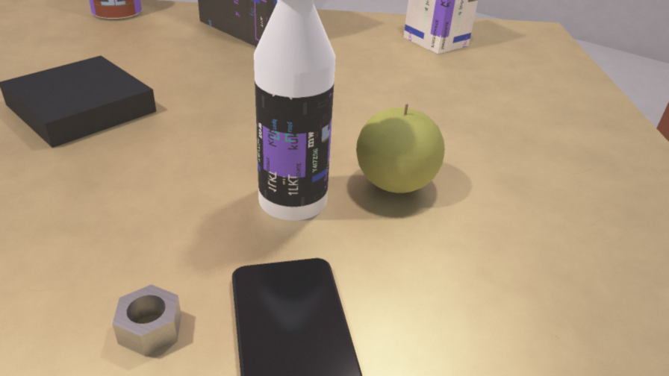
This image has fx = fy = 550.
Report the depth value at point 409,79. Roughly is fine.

Its depth is about 72 cm.

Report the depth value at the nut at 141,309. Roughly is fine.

It's 38 cm away.

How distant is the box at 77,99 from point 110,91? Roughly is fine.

Best guess: 3 cm.

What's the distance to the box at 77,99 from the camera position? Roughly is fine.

About 57 cm.

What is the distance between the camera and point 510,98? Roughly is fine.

Close to 69 cm.

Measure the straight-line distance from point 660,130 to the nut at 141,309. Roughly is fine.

Looks like 184 cm.

